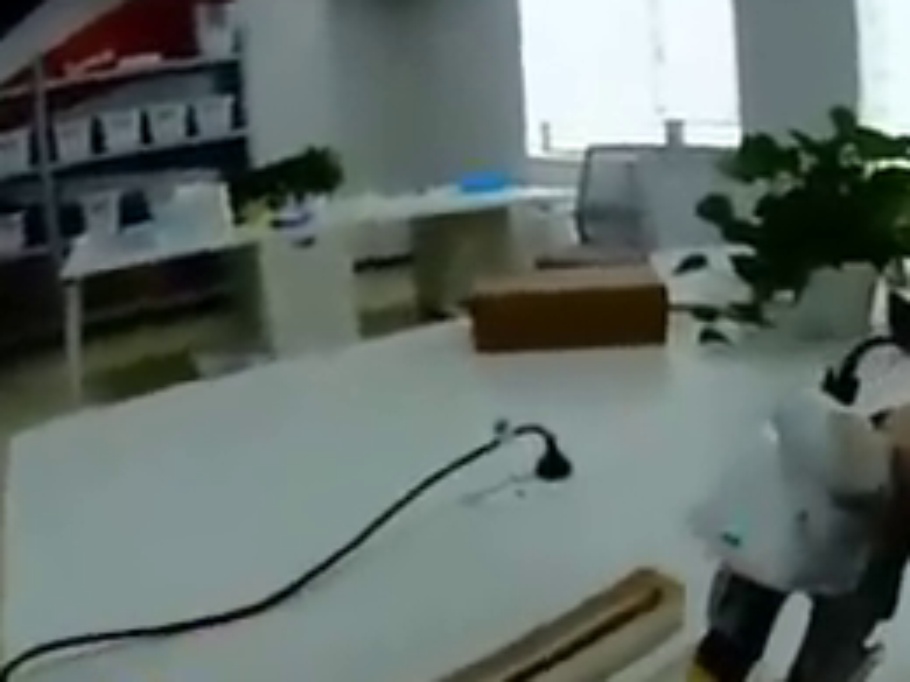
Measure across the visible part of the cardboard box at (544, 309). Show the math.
Physical span ≈ 29.8 cm
Endpoints: (470, 313), (666, 304)
Span in pixels = √((666 - 470)² + (313 - 304)²) = 196 px
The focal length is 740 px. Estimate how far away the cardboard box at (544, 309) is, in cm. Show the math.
Distance = focal length × physical span / span in pixels = 740 × 29.8 / 196 = 112.5 cm
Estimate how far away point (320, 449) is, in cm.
82.2
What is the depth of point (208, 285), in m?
4.923
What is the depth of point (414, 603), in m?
0.545
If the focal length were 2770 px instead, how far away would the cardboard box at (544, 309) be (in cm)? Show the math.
Distance = focal length × physical span / span in pixels = 2770 × 29.8 / 196 = 421.2 cm
